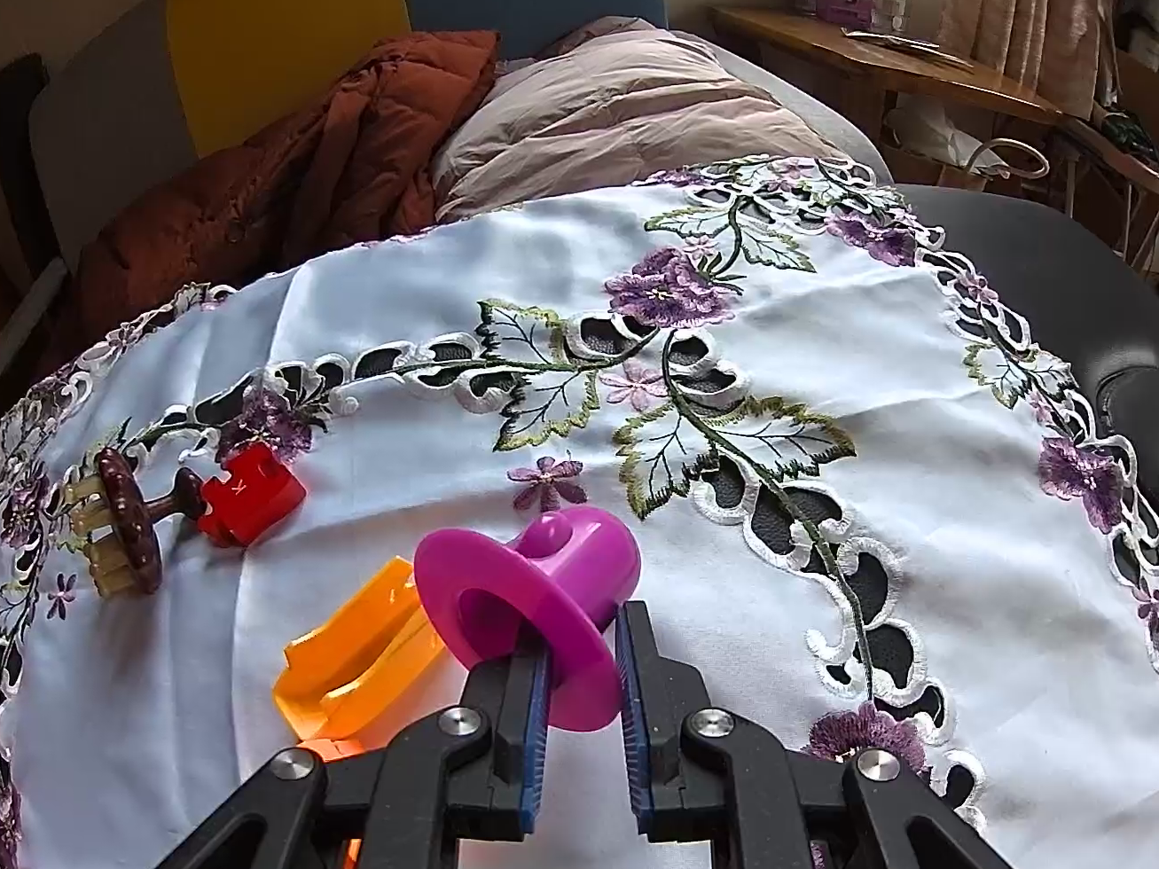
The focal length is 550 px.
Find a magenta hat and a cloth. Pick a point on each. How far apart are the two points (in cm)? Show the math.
Magenta hat: at (531, 607), depth: about 9.8 cm
Cloth: at (406, 295), depth: about 27.5 cm
Offset in the image plane: about 14.8 cm
Depth offset = 27.5 - 9.8 = 17.7 cm
Distance = sqrt(offset in the image plane^2 + depth offset^2) = sqrt(14.8^2 + 17.7^2) = 23.1 cm
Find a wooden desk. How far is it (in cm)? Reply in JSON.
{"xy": [877, 58], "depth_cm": 51.6}
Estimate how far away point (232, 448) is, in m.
0.23
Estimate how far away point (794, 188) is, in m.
0.31
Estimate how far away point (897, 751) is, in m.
0.13
